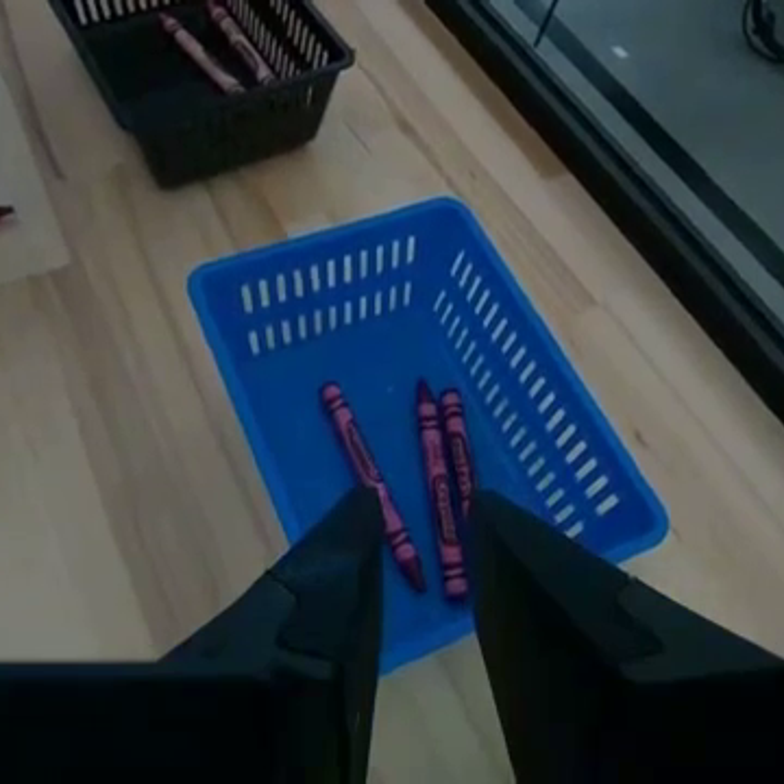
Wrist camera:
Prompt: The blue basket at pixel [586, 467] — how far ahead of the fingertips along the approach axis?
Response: 13.0 cm

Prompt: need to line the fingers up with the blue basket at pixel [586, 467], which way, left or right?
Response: Right

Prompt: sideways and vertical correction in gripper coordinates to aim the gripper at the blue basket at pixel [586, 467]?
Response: Right 6.8 cm; down 5.6 cm

